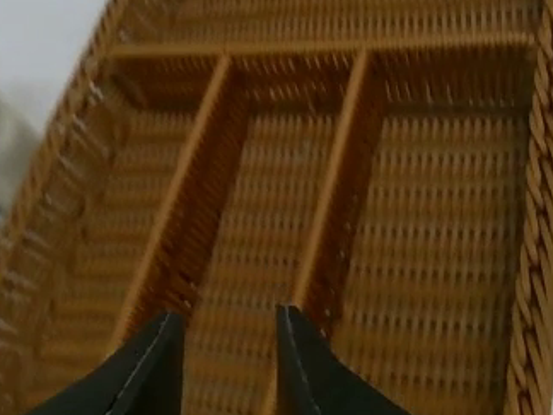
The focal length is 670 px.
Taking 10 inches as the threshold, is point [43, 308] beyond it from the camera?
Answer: yep
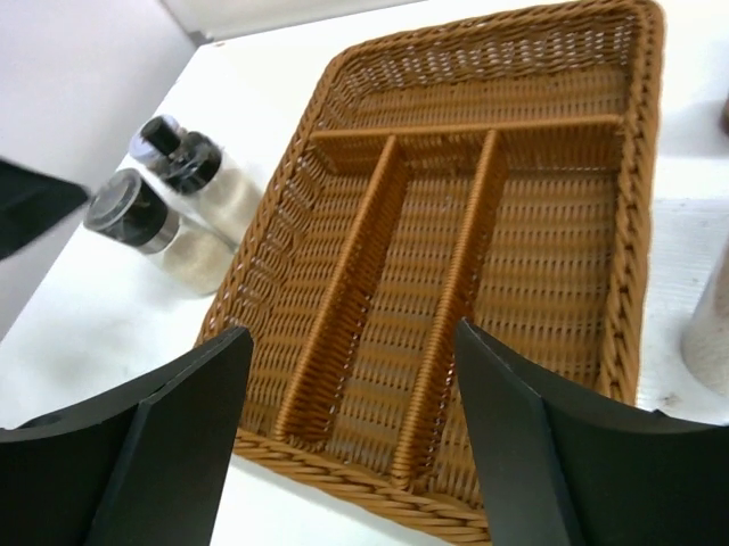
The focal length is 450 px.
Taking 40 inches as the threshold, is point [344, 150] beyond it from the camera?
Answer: nope
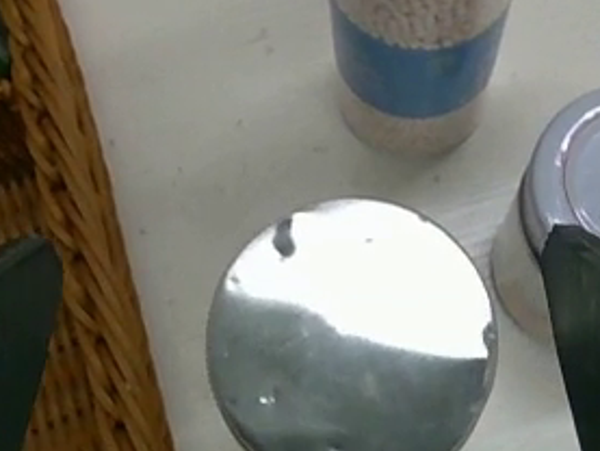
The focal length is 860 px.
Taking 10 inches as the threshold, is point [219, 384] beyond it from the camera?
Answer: nope
